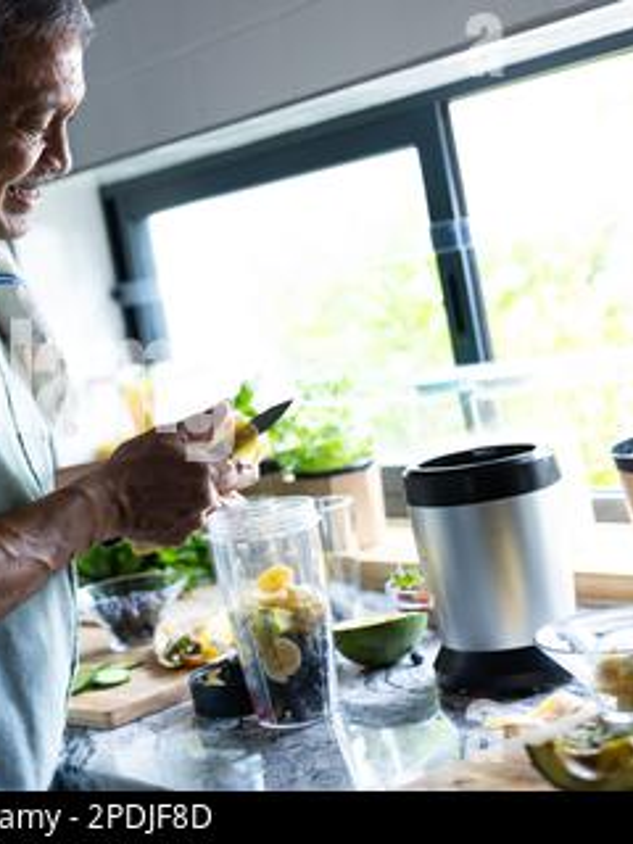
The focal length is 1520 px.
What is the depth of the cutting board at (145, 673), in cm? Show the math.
Edge pixels: (69, 700), (188, 699)
Actual size ≈ 12.0 cm
Size in pixels = √((188 - 69)² + (700 - 699)²) = 119 px
Distance from the camera = focal length · actual size / size in pixels = 1520 · 12.0 / 119 = 153.3 cm
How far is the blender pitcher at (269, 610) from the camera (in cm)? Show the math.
Edge pixels: (259, 498), (290, 727)
Actual size ≈ 21.5 cm
Size in pixels = √((290 - 259)² + (727 - 498)²) = 231 px
Distance from the camera = focal length · actual size / size in pixels = 1520 · 21.5 / 231 = 141.5 cm
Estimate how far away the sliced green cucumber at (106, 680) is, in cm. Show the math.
Edge pixels: (72, 682), (133, 669)
Actual size ≈ 6.6 cm
Size in pixels = √((133 - 72)² + (682 - 669)²) = 62 px
Distance from the camera = focal length · actual size / size in pixels = 1520 · 6.6 / 62 = 161.8 cm
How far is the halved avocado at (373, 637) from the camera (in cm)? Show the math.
Edge pixels: (333, 643), (426, 629)
Actual size ≈ 9.2 cm
Size in pixels = √((426 - 333)² + (643 - 629)²) = 94 px
Distance from the camera = focal length · actual size / size in pixels = 1520 · 9.2 / 94 = 148.8 cm
